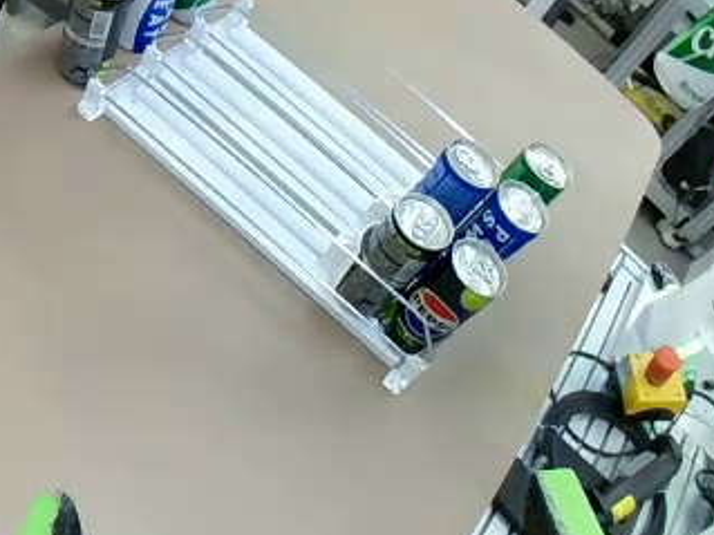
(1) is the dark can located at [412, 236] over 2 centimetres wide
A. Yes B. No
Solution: A. Yes
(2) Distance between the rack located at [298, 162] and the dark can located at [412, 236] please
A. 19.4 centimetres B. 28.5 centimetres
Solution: A. 19.4 centimetres
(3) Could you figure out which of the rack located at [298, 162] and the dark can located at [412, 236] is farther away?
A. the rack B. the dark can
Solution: A. the rack
